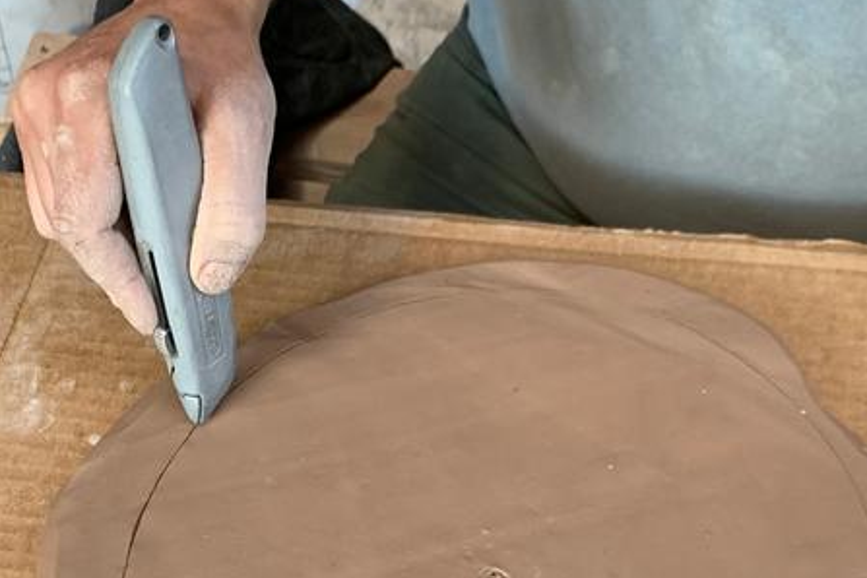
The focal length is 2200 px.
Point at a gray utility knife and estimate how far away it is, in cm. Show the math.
Pixel: (167, 212)
Opposite edges: (136, 26), (206, 417)
Size in the image = sqrt((206 - 136)**2 + (417 - 26)**2) = 397 px
Real size ~ 14.5 cm
Distance = focal length * real size / size in the image = 2200 * 14.5 / 397 = 80.4 cm
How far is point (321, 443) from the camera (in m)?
0.892
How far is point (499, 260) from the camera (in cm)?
96.4
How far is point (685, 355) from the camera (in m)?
0.915
